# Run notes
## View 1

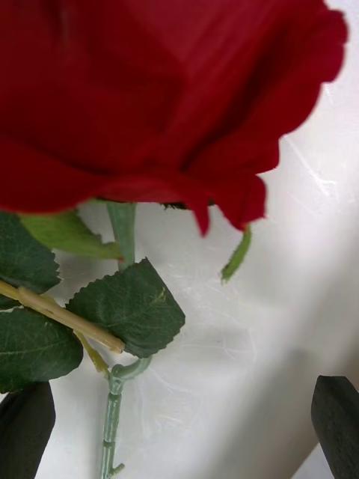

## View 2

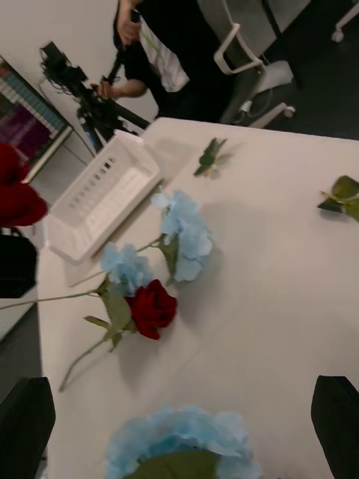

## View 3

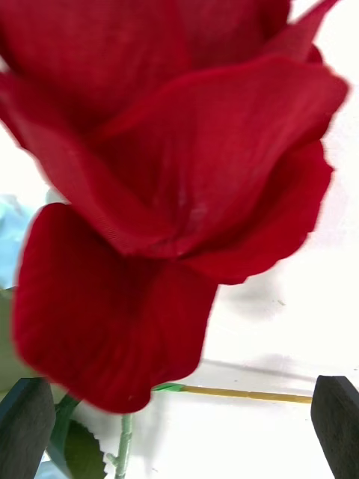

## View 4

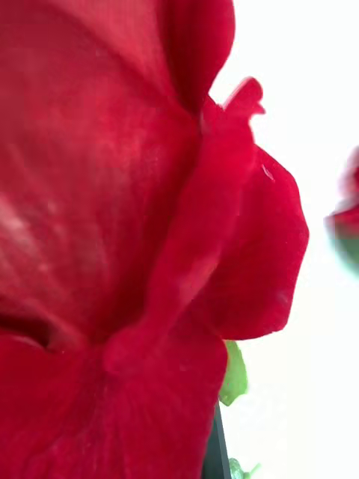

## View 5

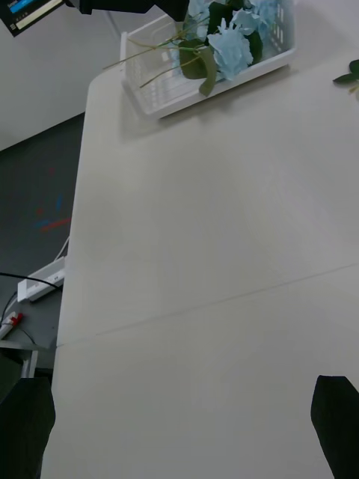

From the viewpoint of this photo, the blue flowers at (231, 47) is 55.2 cm away.
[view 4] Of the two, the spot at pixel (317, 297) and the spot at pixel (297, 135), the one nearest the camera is the spot at pixel (297, 135).
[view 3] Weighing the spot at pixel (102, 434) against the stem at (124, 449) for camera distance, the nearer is the stem at (124, 449).
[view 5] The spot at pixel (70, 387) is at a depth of 40.9 cm.
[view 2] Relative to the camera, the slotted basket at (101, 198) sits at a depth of 97.6 cm.
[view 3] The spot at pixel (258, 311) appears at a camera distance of 11.9 cm.
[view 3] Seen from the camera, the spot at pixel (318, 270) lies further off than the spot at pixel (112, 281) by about 3.9 cm.
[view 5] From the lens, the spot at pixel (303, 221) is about 40.8 cm away.
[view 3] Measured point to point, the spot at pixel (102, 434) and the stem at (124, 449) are 4.0 cm apart.
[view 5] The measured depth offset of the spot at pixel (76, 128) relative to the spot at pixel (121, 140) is 173.8 cm.
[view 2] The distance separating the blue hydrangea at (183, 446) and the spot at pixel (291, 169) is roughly 43.4 cm.
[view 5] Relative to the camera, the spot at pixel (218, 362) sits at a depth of 35.3 cm.
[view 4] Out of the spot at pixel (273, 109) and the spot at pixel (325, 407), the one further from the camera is the spot at pixel (325, 407).
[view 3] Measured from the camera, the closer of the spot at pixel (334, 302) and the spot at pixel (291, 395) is the spot at pixel (334, 302).
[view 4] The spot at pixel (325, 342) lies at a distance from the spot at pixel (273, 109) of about 21.4 cm.
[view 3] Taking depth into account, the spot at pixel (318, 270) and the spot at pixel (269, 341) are 3.8 cm apart.
